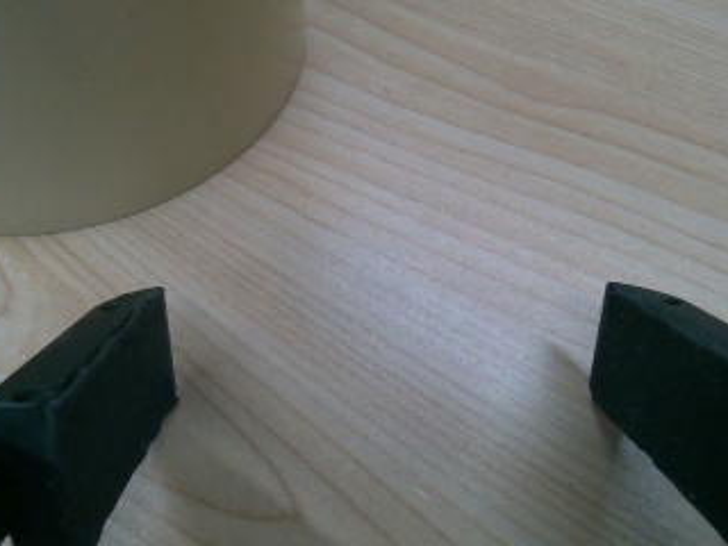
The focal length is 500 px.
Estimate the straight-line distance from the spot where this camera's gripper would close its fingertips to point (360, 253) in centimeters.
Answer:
1.2

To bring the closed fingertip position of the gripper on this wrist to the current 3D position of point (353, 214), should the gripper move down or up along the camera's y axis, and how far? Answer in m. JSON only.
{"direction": "up", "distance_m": 0.020}

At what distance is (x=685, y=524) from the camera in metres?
0.091

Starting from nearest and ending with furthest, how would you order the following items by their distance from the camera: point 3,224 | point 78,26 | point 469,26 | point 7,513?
1. point 7,513
2. point 78,26
3. point 3,224
4. point 469,26

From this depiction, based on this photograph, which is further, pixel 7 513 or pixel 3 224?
pixel 3 224

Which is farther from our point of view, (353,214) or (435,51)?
(435,51)

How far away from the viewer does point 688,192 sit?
0.127m

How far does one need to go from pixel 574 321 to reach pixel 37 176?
0.116m

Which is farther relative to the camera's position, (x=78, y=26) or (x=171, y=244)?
(x=171, y=244)

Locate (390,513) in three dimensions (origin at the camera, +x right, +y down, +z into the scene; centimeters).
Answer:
(0.5, 4.3, 8.9)

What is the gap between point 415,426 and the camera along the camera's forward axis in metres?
0.097

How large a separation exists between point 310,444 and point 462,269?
0.051 m

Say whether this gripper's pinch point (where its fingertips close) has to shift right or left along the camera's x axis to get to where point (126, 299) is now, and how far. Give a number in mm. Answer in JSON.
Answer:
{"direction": "left", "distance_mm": 41}

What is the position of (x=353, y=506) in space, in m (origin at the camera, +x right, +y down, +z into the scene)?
(-0.002, 0.042, 0.089)

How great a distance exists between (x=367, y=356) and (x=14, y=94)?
80 millimetres

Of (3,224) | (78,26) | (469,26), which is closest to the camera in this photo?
(78,26)

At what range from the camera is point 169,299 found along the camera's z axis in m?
0.107

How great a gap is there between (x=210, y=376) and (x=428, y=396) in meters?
0.044

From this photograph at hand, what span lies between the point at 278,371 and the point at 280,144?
6.1cm

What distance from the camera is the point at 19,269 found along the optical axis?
4.27 inches

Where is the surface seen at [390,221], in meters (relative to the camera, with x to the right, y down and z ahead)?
(0.006, -0.012, 0.119)

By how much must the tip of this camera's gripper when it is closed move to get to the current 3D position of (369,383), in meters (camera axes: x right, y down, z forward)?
(-0.002, 0.016, -0.013)

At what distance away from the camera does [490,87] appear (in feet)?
0.466

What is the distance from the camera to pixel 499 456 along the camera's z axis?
95mm

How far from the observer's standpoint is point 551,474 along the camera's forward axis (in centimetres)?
9.4

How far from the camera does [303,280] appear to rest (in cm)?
11.0
